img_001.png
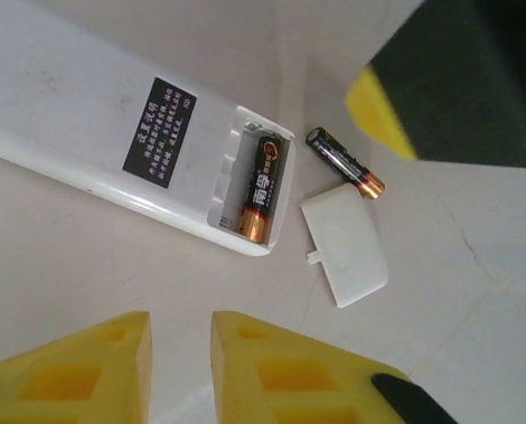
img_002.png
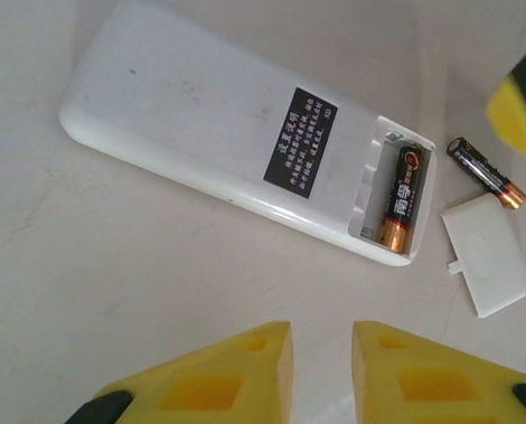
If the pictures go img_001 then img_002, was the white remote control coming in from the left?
yes
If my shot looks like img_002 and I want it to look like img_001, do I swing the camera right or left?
right
